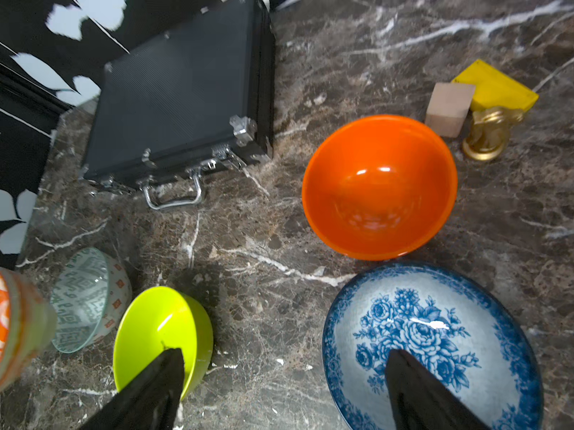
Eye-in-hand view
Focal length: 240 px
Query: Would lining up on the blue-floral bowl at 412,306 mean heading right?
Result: yes
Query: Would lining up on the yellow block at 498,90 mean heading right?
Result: yes
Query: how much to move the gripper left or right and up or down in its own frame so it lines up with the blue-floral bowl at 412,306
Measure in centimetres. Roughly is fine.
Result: right 10 cm, down 6 cm
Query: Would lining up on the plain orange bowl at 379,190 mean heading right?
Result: yes
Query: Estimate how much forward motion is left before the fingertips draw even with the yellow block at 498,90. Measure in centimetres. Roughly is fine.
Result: approximately 17 cm
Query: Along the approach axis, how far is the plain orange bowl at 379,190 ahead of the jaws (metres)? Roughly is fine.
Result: approximately 0.15 m
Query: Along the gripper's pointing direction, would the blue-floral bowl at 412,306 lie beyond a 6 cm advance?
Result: yes
